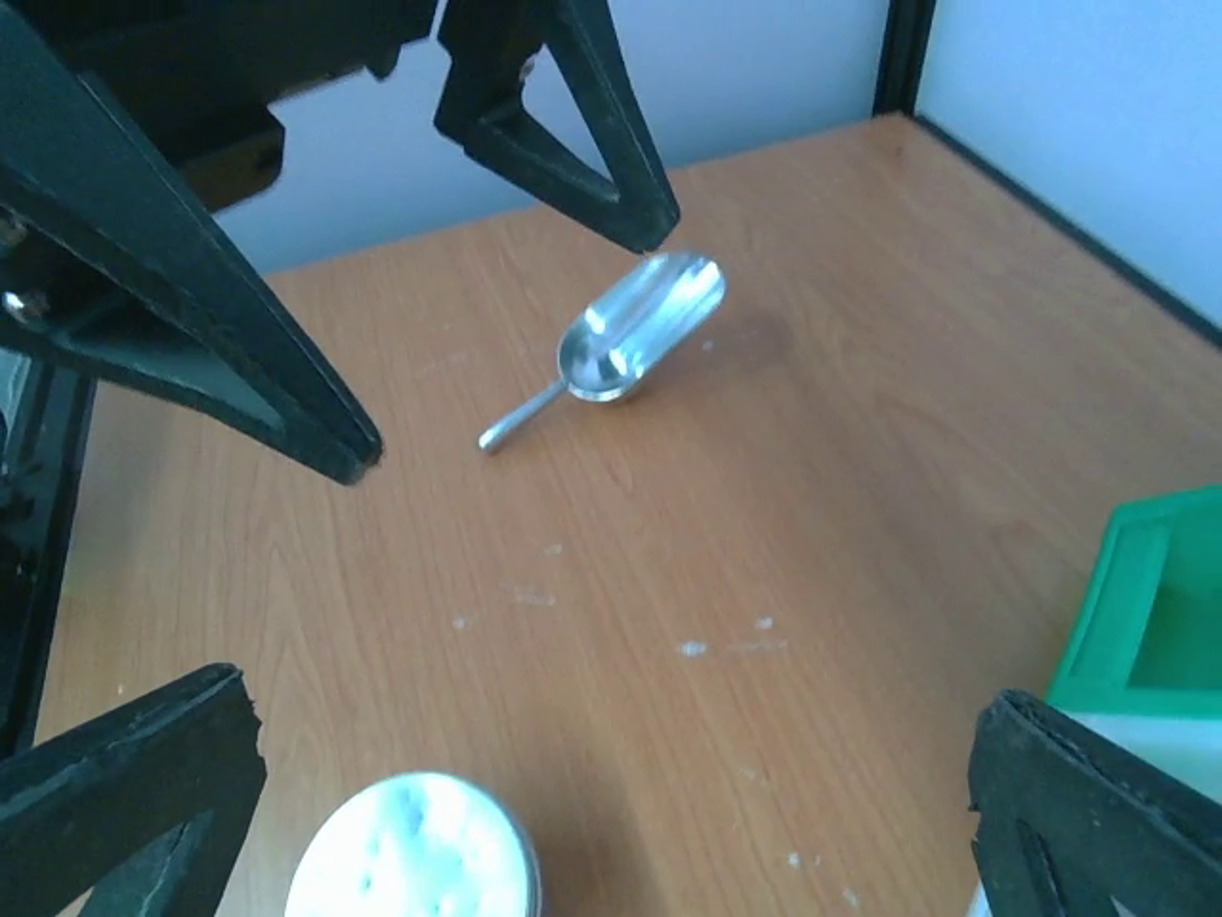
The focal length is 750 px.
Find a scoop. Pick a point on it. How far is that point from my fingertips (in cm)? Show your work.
Where the fingertips would meet: at (620, 722), depth: about 9.5 cm
Scoop: at (631, 344), depth: about 45.7 cm
Ahead = object depth - fingertip depth = 45.7 - 9.5 = 36.2 cm
Right of the fingertips: about 1.0 cm
Down from the fingertips: about -10.2 cm
Total distance = sqrt(ahead^2 + right^2 + down^2) = sqrt(36.2^2 + 1.0^2 + (-10.2)^2) = 37.6 cm
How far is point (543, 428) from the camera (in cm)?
46.8
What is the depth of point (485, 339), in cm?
52.8
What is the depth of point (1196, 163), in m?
0.479
